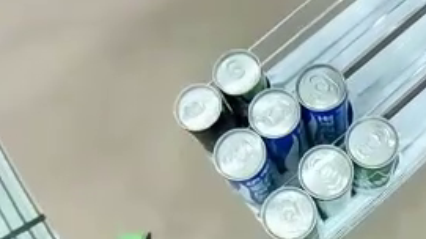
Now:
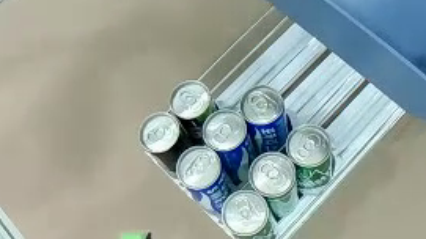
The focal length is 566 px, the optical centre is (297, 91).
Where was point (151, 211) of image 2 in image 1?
[181, 196]
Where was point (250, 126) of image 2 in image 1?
[305, 111]
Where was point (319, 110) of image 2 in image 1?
[386, 99]
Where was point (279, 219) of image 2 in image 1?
[326, 219]
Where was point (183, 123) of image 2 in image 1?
[227, 98]
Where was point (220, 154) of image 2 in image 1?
[267, 141]
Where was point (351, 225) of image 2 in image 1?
[407, 234]
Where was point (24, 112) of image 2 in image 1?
[53, 66]
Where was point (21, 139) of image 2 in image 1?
[46, 96]
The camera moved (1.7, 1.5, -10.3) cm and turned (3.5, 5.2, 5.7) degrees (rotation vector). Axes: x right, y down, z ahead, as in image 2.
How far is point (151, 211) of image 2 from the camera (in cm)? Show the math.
Match in image 1: (181, 196)
Lens distortion: too large to triangulate
Estimated depth ~ 75.6 cm
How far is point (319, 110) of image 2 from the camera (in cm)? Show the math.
Match in image 1: (386, 99)
Lens distortion: small
Without the rotation = (386, 99) rotated by (-3.5, -5.2, -5.7) degrees = (336, 127)
Shift in x = 336 - 319 = 17 px
Pixels from centre = 336 - 297 = 39 px
Depth = (focal length * move right - pixels from centre * move ahead) / shift = (566 * 1.7 - 39 * (-10.3)) / 17 = (962.2 - (-401.7)) / 17 = 1363.9 / 17 = 80.2 cm
